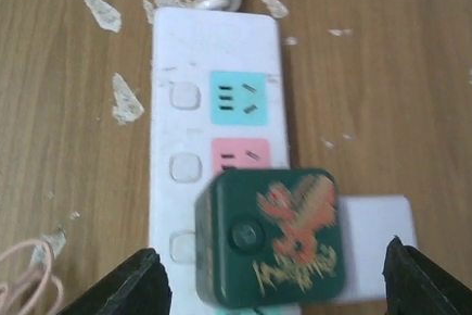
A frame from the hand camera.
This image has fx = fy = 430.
Which side edge of the image is the plain white button near (185, 164) not nearer to than the dark green block near (269, 249), left or right? -> right
If a gradient fades the image to black at its bottom edge, which of the plain white button near (185, 164) or the dark green block near (269, 249) would be dimmed more? -> the dark green block
Were the dark green block near (269, 249) and the plain white button near (185, 164) swapped, would the camera then see the dark green block near (269, 249) to the right or left of the plain white button near (185, 164)? -> left
